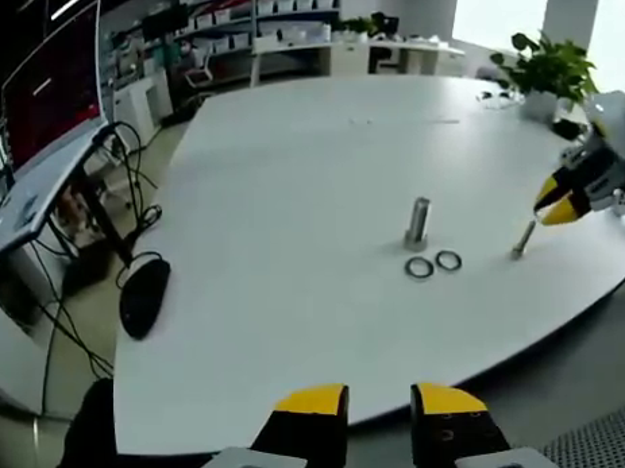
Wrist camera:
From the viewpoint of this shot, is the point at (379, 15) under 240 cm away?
No
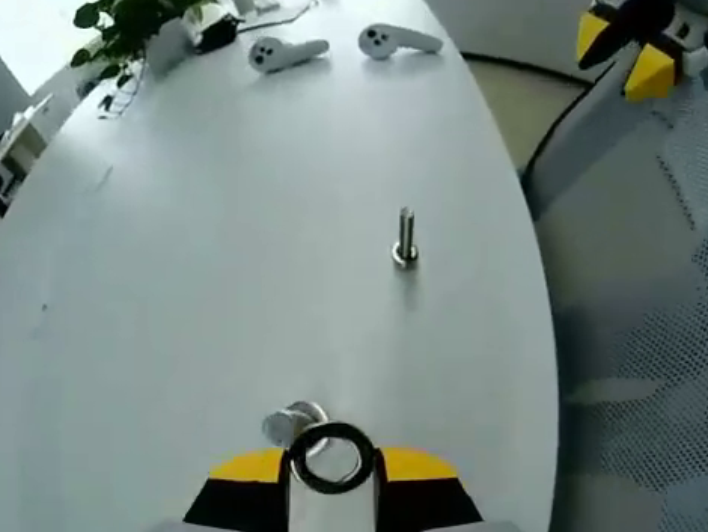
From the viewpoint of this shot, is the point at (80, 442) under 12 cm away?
No
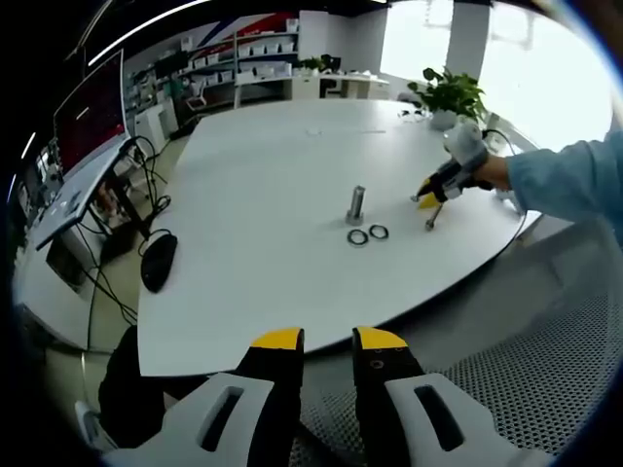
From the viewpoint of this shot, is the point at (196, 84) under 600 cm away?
Yes
